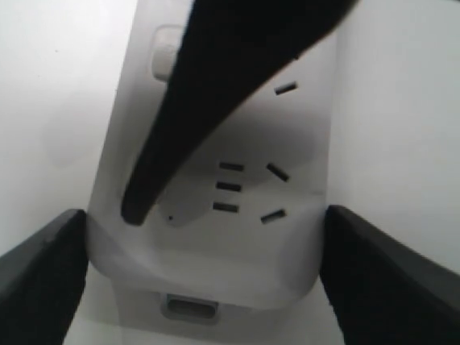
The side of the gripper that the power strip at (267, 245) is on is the right.
